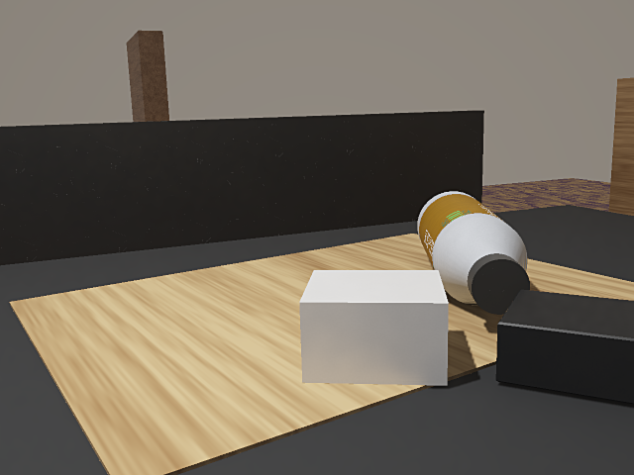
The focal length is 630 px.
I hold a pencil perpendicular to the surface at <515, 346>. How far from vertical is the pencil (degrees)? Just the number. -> 90
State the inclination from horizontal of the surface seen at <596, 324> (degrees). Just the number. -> 0
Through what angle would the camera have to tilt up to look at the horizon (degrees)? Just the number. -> 12
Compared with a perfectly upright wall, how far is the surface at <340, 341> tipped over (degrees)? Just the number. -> 0
